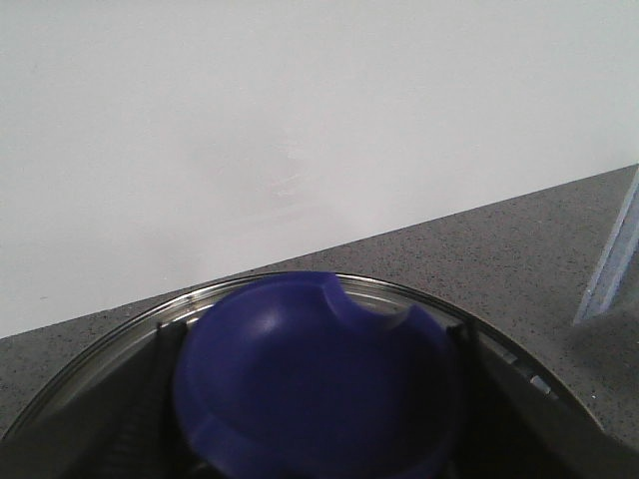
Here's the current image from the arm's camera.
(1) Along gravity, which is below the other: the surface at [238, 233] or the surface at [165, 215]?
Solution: It's the surface at [238, 233].
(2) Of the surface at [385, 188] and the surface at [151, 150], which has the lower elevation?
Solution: It's the surface at [385, 188].
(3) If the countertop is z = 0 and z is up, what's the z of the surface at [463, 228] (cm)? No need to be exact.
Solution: Its height is 0 cm.
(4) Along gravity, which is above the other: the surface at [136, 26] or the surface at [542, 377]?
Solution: It's the surface at [136, 26].
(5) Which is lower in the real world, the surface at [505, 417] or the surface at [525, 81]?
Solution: The surface at [525, 81] is lower.
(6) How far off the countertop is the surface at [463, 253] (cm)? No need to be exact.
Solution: It's 0 cm up.
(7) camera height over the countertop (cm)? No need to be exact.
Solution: It's 28 cm up.
